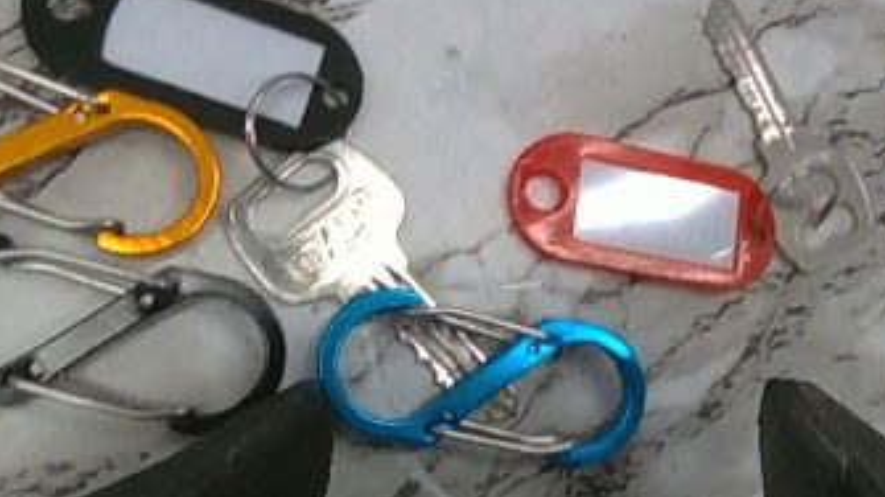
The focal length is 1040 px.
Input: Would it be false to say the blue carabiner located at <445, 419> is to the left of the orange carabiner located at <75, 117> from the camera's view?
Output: yes
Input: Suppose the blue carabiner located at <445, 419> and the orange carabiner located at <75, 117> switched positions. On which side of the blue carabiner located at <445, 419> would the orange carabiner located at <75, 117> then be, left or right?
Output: right
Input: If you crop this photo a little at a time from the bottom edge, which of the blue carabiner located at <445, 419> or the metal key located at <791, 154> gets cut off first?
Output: the blue carabiner
